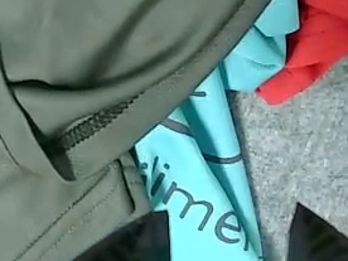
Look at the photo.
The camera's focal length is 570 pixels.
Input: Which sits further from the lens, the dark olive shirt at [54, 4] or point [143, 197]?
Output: point [143, 197]
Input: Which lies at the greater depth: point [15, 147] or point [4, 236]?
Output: point [4, 236]
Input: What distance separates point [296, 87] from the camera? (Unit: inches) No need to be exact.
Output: 8
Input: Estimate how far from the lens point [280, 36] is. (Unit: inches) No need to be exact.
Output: 7
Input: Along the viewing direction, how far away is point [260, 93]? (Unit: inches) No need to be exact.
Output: 8
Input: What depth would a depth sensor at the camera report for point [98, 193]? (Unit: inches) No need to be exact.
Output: 8
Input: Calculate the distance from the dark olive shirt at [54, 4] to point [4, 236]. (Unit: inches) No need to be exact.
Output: 4
